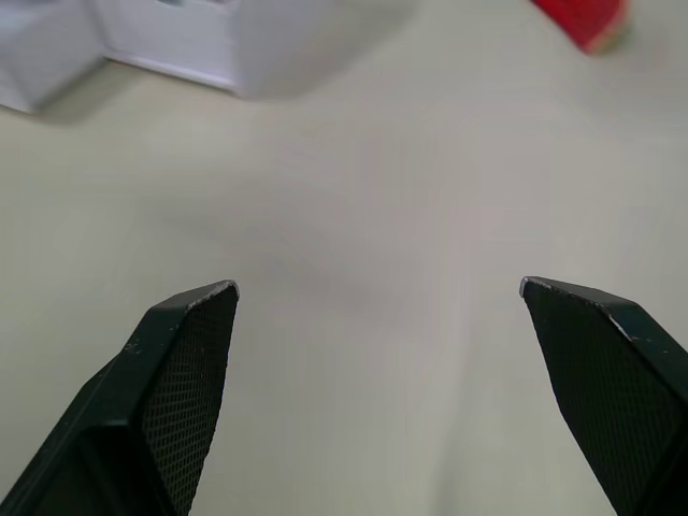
The depth at point <188, 58> is 33 centimeters.
The distance between the lens and point <620, 400> is 7 centimeters.
Between point <643, 424> and point <218, 389>, the greater distance from the camera belongs to point <218, 389>.
The distance separating point <218, 389> and point <643, 424> is roughly 7 centimeters.
From the camera's viewpoint, the farther of point <620, 388> and point <569, 42> is point <569, 42>.
The camera is separated from point <603, 395> by 7 centimeters.
